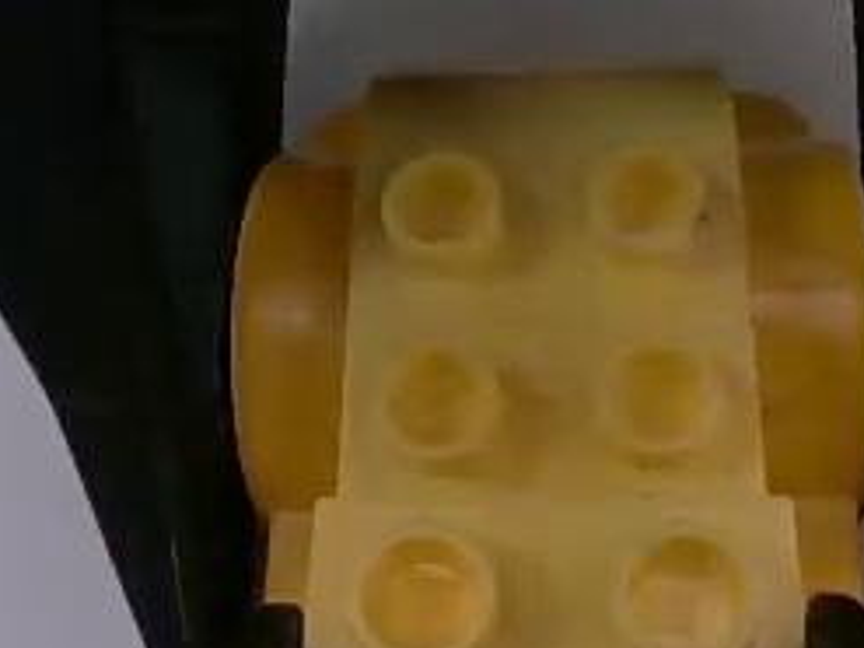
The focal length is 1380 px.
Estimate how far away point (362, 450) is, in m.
0.098
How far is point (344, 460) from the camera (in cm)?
9.8
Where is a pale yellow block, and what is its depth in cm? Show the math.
Location: (543, 267)
Edges: (351, 287), (746, 287)
Apparent span = 746 − 351 = 395 px
Physical span ≈ 3.0 cm
Depth = focal length × physical span ÷ apparent span = 1380 × 3.0 ÷ 395 = 10.5 cm
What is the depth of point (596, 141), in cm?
10.9
